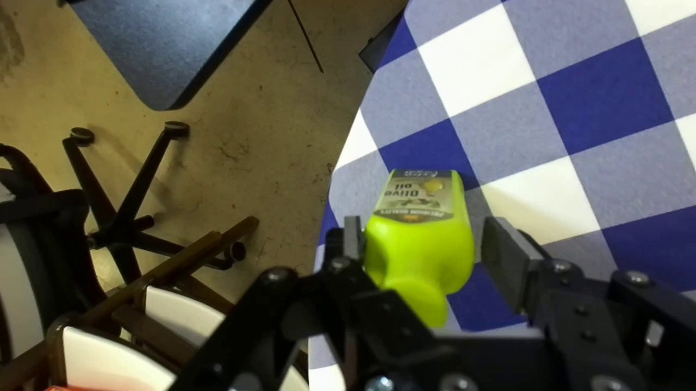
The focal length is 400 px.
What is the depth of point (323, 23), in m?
0.93
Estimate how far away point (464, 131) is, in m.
0.21
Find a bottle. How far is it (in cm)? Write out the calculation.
Position in the image: (419, 248)
Endpoints: (366, 247), (474, 249)
Span in pixels = sqrt((474 - 366)^2 + (249 - 247)^2) = 108 px
Actual span: about 3.8 cm
Distance from the camera = focal length * actual span / span in pixels = 400 * 3.8 / 108 = 14.1 cm
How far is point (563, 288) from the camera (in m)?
0.11
